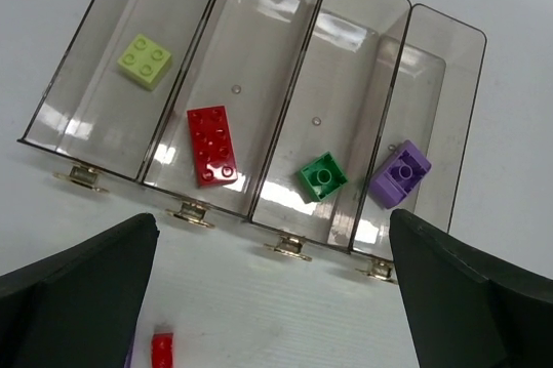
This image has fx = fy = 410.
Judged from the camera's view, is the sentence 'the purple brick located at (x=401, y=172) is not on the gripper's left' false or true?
true

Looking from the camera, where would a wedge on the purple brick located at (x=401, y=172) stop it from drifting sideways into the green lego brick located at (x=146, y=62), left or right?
left

